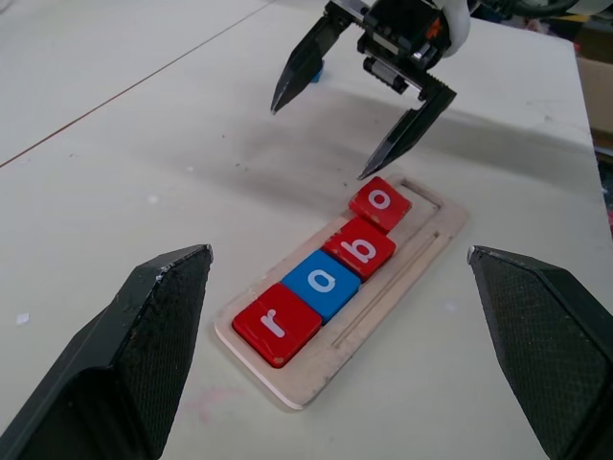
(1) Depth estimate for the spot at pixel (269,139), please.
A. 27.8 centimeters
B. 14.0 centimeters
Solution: A. 27.8 centimeters
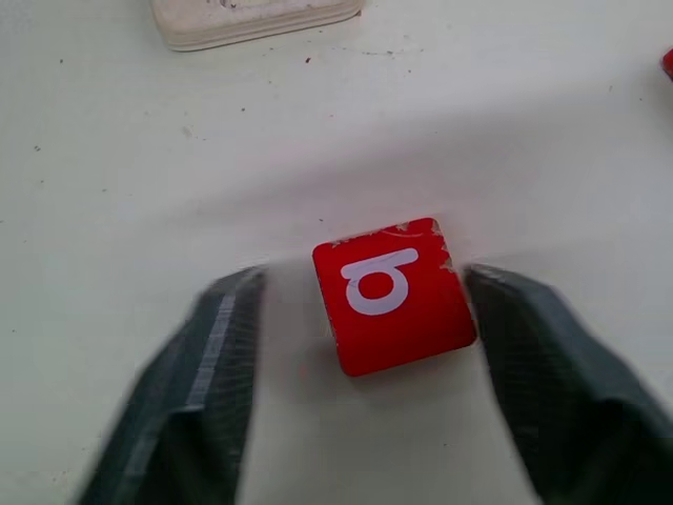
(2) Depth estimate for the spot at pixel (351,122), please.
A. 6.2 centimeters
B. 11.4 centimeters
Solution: B. 11.4 centimeters
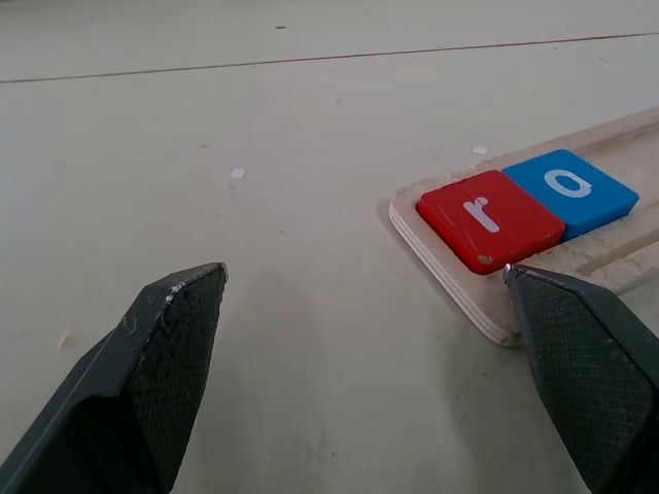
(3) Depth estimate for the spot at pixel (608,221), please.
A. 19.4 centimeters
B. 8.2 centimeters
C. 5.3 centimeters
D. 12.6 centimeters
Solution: D. 12.6 centimeters
